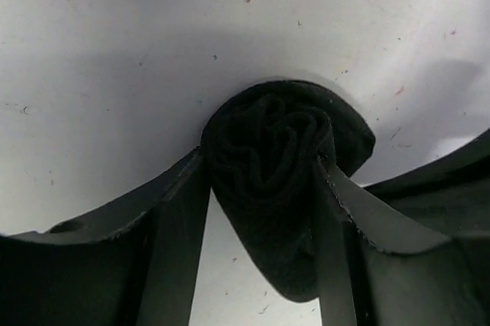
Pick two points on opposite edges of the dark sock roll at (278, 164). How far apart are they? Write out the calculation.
Physical span ~ 6.9 cm
Edge pixels: (246, 248), (310, 82)
Apparent span = sqrt((310 - 246)**2 + (248 - 82)**2) = 178 px
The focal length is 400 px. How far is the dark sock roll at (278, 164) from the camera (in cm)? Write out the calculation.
Distance from the camera = focal length * physical span / apparent span = 400 * 6.9 / 178 = 15.5 cm
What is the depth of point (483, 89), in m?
0.249
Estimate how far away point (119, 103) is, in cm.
12.9
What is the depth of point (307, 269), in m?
0.161
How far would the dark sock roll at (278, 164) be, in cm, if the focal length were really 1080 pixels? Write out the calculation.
Distance from the camera = focal length * physical span / apparent span = 1080 * 6.9 / 178 = 41.9 cm
